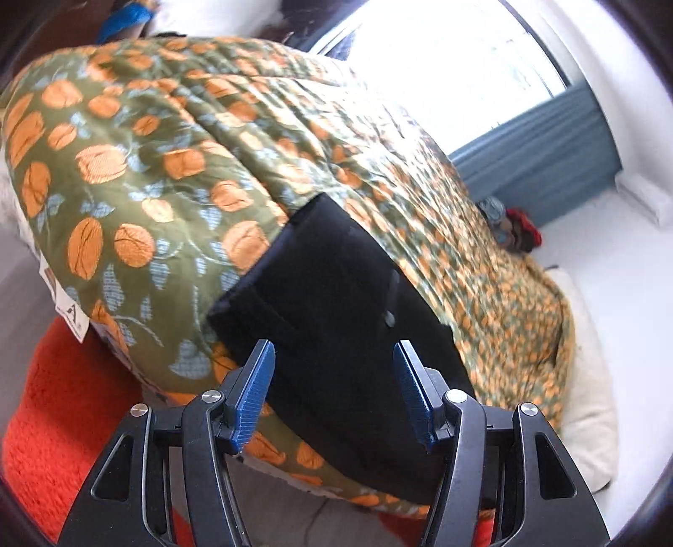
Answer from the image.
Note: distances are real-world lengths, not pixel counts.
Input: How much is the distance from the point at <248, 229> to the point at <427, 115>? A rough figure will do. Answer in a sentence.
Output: A string stretched from the point at <248, 229> to the point at <427, 115> would measure 113 inches.
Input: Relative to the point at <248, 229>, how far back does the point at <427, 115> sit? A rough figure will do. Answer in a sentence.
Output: Measured from the camera, the point at <427, 115> sits behind the point at <248, 229> by 81 inches.
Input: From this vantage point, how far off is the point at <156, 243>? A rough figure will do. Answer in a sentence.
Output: The distance between the lens and the point at <156, 243> is 5 inches.
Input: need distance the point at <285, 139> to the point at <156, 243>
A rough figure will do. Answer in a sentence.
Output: The vector from the point at <285, 139> to the point at <156, 243> has a length of 10 inches.
